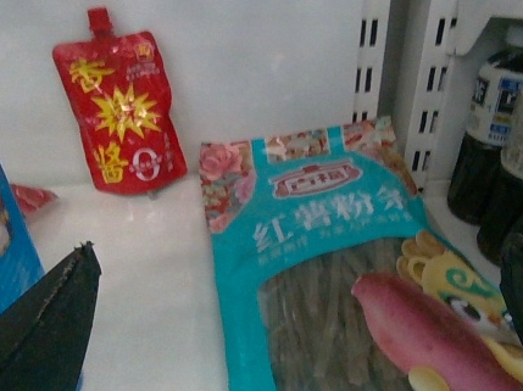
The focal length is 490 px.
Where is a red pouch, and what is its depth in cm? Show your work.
Location: (120, 113)
Edge pixels: (91, 8), (150, 190)
Span in the image = √((150 - 91)² + (190 - 8)²) = 191 px
True span ≈ 17.3 cm
Depth = focal length × true span / span in the image = 490 × 17.3 / 191 = 44.4 cm
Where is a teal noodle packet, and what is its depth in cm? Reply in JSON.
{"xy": [339, 278], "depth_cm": 32.1}
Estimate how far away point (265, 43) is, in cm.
45.6
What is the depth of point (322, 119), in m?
0.505
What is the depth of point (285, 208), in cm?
39.7
